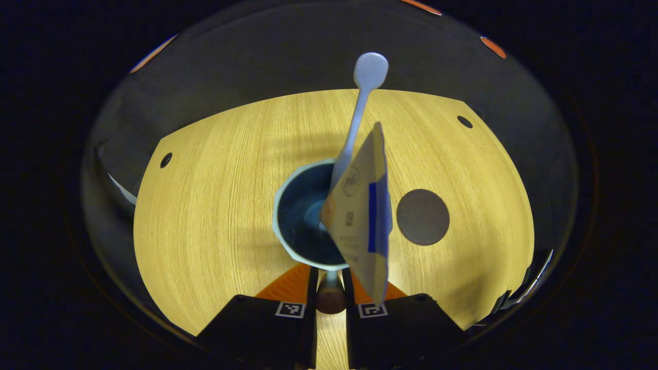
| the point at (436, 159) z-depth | 25.8cm |
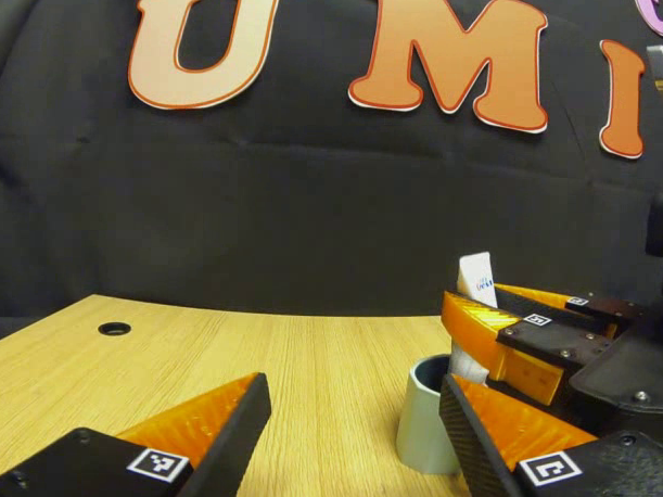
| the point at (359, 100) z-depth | 50.3cm |
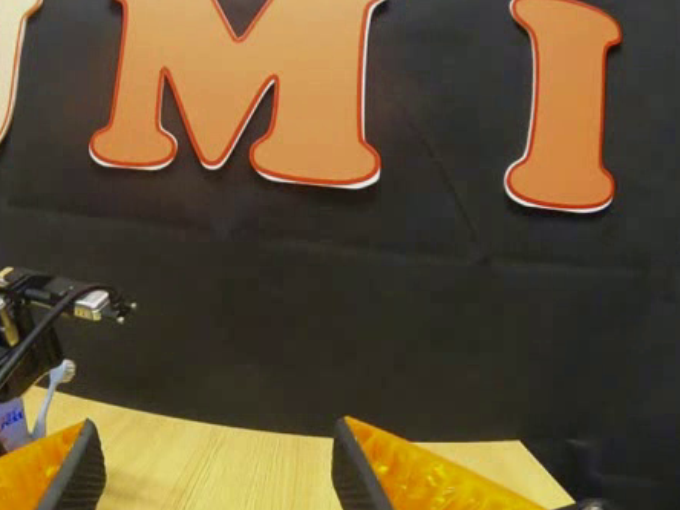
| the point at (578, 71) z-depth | 50.5cm |
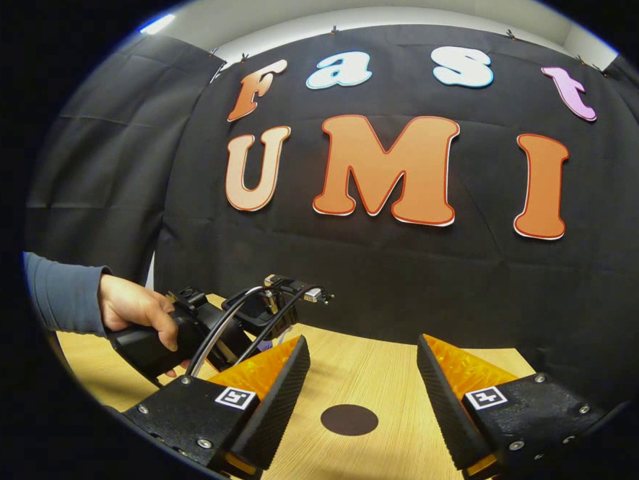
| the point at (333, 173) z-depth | 56.5cm |
